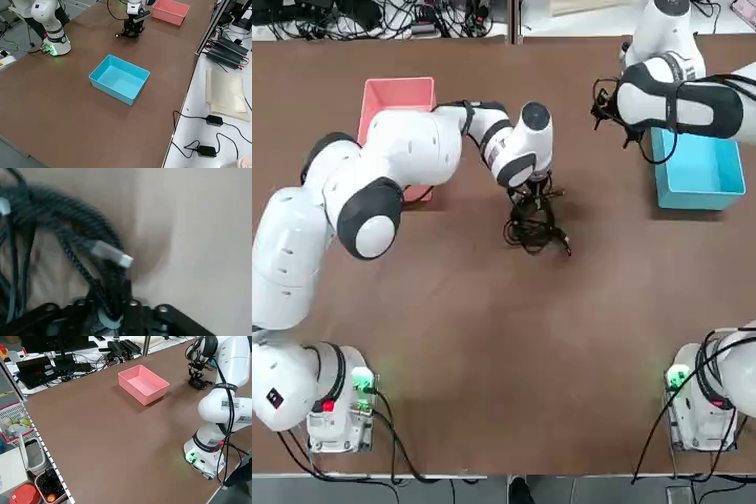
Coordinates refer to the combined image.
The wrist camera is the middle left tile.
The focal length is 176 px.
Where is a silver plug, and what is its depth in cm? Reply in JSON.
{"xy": [112, 253], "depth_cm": 11.9}
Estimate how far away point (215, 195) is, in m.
0.136
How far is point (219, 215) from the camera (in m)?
0.139
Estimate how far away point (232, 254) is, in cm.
14.6
